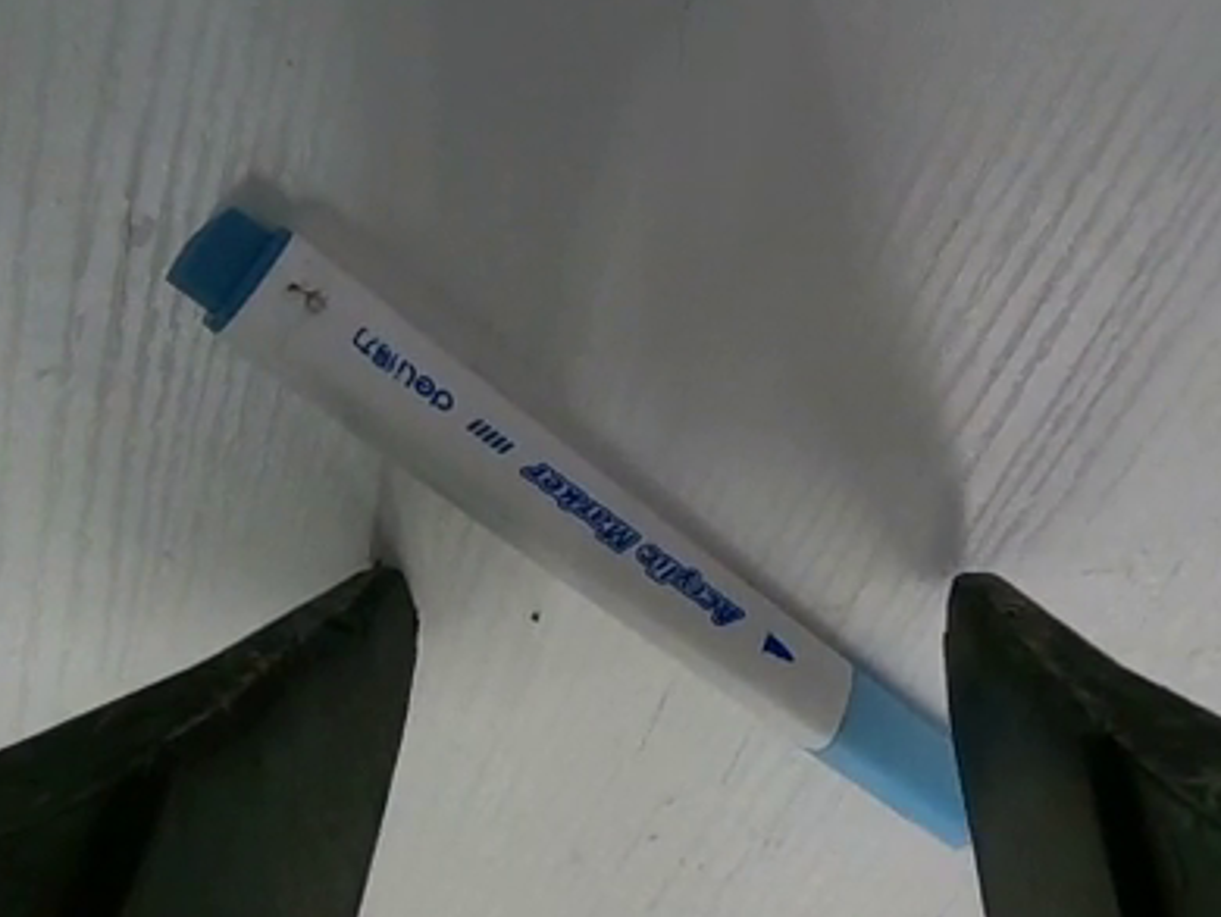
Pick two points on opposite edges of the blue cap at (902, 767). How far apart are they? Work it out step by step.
Actual size ≈ 1.3 cm
Edges: (880, 802), (934, 721)
Apparent size = √((934 − 880)² + (802 − 721)²) = 97 px
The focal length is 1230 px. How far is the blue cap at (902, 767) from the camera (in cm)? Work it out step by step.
Distance = focal length × actual size / apparent size = 1230 × 1.3 / 97 = 16.5 cm
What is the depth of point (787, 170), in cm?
12.5
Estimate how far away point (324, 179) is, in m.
0.12
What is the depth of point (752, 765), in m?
0.17
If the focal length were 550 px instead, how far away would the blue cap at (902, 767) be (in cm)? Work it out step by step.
Distance = focal length × actual size / apparent size = 550 × 1.3 / 97 = 7.4 cm
